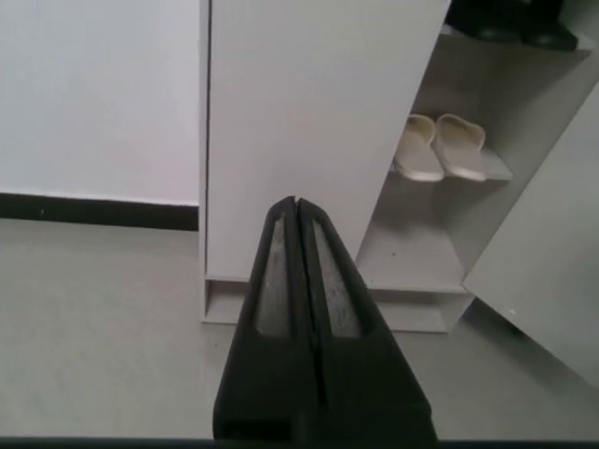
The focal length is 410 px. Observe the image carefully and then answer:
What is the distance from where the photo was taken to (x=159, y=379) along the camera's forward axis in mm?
658

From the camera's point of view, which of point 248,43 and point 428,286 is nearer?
point 248,43

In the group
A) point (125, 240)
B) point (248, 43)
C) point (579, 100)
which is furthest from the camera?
point (125, 240)

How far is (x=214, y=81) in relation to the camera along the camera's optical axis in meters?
0.426

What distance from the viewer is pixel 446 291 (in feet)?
2.448

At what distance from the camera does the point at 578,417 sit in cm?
76.0

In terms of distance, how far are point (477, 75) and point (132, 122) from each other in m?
0.629

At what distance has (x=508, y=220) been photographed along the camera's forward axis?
64.2cm

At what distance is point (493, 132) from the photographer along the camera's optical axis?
2.366ft

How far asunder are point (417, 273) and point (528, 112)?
0.311 m

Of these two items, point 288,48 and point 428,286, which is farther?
point 428,286

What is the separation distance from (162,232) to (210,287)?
0.639 ft

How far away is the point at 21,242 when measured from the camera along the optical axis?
80.0cm

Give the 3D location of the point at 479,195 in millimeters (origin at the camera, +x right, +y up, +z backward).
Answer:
(314, 52, -745)

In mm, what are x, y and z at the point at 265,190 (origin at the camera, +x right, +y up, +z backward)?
(-47, 45, -533)

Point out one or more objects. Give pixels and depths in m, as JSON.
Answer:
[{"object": "floor", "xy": [29, 326], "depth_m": 0.682}]

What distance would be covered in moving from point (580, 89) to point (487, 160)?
0.165 meters

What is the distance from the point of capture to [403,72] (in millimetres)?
451
